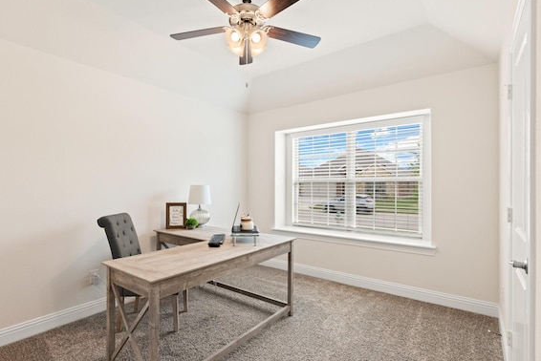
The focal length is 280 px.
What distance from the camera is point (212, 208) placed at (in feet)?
13.8

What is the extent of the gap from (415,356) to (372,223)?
1894 mm

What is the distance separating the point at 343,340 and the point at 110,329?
1.82 metres

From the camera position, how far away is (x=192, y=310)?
9.45ft

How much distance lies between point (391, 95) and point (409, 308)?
2.39 meters

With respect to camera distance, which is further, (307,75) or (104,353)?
(307,75)

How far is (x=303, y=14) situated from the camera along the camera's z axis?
2638 millimetres

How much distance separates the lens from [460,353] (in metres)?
2.24

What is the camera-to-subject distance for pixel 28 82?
2409mm

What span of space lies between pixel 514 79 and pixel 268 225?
347 cm

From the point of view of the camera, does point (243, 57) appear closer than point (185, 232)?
Yes

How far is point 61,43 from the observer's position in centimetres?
250

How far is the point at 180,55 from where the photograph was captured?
129 inches

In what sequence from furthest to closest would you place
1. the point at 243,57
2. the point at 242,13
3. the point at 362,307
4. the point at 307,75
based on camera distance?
the point at 307,75 → the point at 362,307 → the point at 243,57 → the point at 242,13

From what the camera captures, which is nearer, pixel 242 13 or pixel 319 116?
pixel 242 13

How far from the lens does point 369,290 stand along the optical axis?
353cm

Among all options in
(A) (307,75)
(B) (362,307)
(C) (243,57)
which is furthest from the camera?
(A) (307,75)

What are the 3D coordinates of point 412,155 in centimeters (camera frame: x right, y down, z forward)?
(175, -31, 360)

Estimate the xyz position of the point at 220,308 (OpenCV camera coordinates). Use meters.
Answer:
(-0.53, 1.34, 2.94)

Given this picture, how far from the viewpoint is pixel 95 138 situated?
287 cm

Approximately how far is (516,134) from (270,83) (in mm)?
3026

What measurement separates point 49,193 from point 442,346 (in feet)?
11.9

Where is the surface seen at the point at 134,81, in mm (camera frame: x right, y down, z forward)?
(-1560, -1130, 3200)
